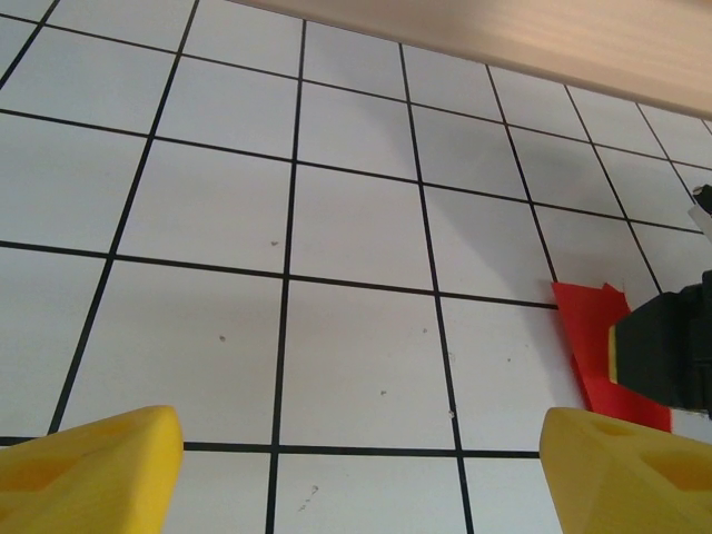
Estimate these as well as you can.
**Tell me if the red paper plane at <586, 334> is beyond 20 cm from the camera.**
Yes.

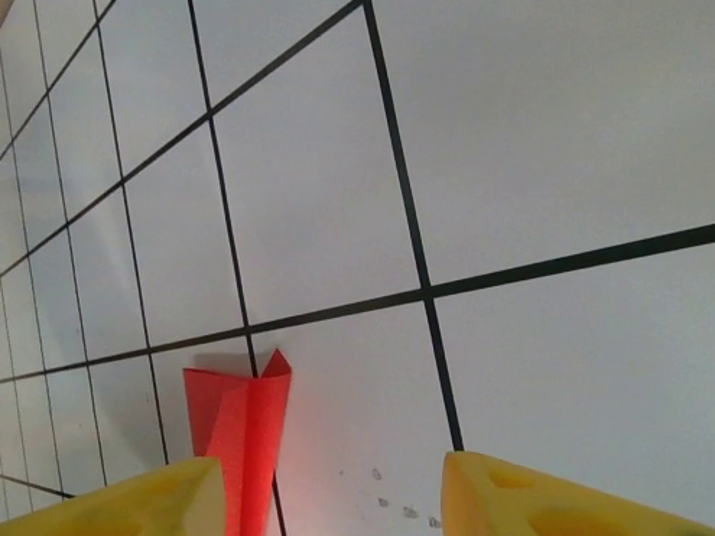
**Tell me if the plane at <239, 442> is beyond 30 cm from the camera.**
No.

